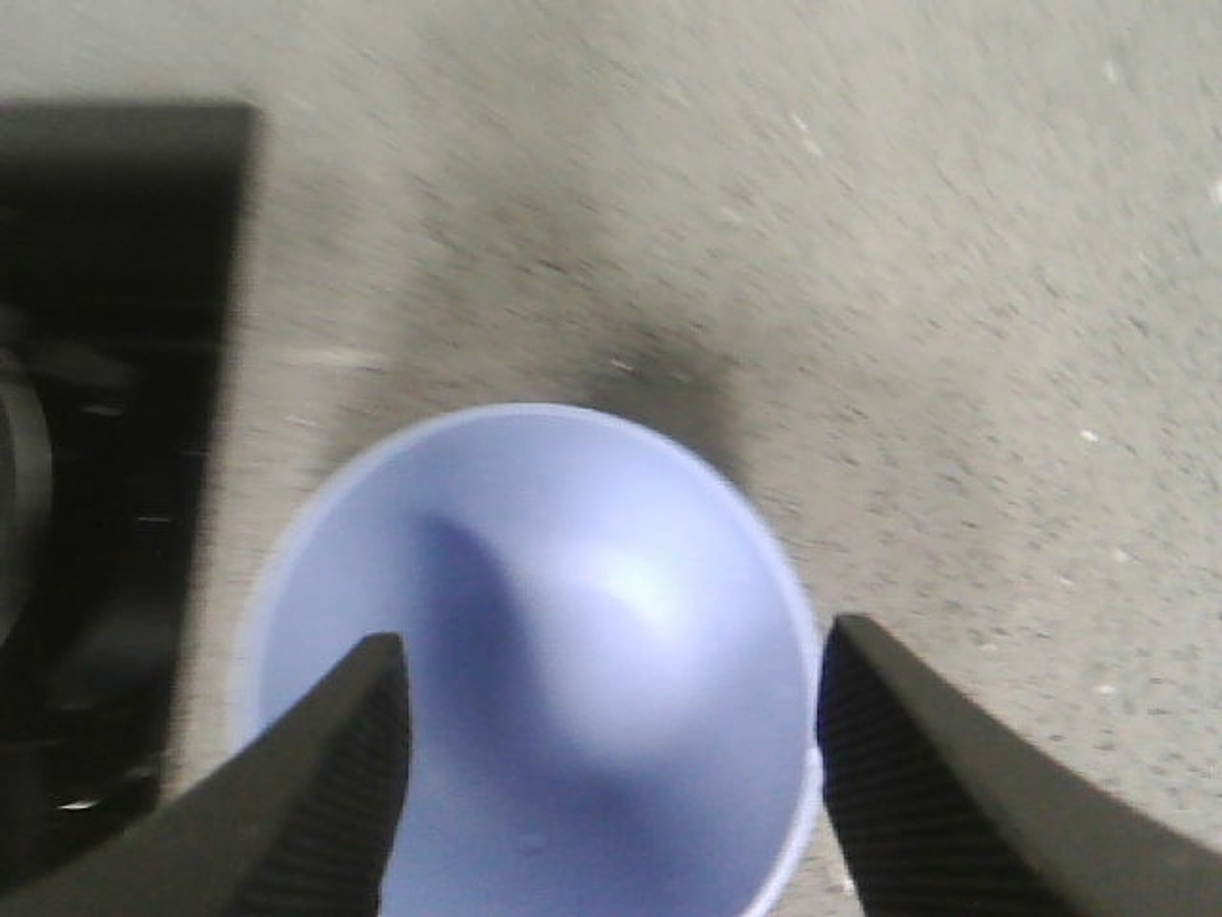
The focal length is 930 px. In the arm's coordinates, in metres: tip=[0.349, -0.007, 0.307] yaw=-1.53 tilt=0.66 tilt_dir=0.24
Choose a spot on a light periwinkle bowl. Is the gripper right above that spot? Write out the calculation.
Light periwinkle bowl: at (596, 606)
Going straight down, the gripper lands at: (707, 700)
Error right in the image ≈ -0.034 m
Error up in the image ≈ 0.029 m
Image right, in the arm's axes = (cos(yaw), sin(yaw)) = (cos(-1.53), sin(-1.53)) = (0.041, -0.999)
Image up, in the arm's axes = (-sin(yaw), cos(yaw)) = (0.999, 0.041)
Move = error right · image right + error up · image up = -0.034 · (0.041, -0.999) + 0.029 · (0.999, 0.041) = (0.028, 0.035) m
Goal = tip + move = (0.349, -0.007) + (0.028, 0.035) = (0.377, 0.028) m
Distance to move = √(0.028² + 0.035²) = 0.045 m
Lined up (within 0.02 m)? 0.045 ≥ 0.02, so no
